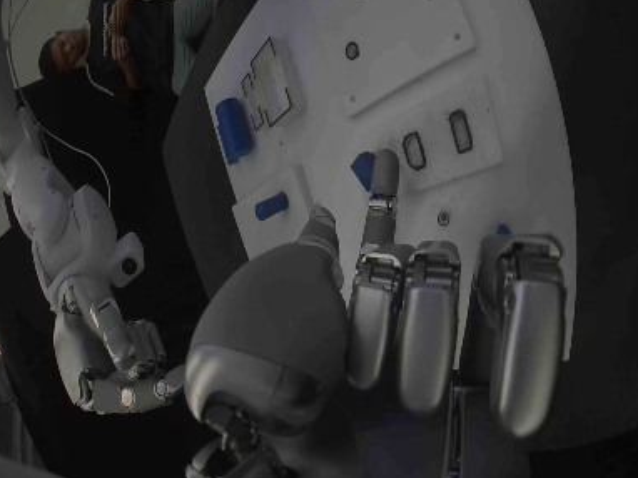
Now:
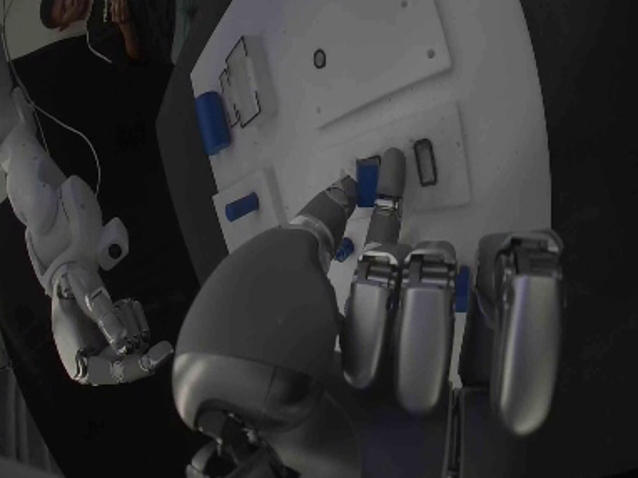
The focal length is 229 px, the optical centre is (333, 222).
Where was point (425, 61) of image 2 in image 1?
[452, 42]
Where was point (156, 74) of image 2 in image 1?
[157, 103]
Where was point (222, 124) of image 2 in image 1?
[244, 129]
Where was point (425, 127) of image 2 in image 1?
[458, 100]
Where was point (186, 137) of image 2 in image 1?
[199, 153]
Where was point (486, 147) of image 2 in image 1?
[511, 112]
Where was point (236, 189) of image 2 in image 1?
[260, 193]
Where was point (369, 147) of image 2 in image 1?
[406, 126]
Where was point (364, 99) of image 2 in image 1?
[399, 82]
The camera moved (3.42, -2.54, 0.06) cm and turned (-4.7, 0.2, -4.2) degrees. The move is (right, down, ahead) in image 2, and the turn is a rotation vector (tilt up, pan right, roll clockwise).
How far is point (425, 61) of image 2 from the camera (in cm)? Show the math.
Same point in image 1: (452, 42)
Lens distortion: too large to triangulate
Depth ≈ 11.8 cm
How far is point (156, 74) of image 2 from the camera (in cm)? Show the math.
Same point in image 1: (157, 103)
Lens distortion: too large to triangulate
Depth ≈ 88.6 cm
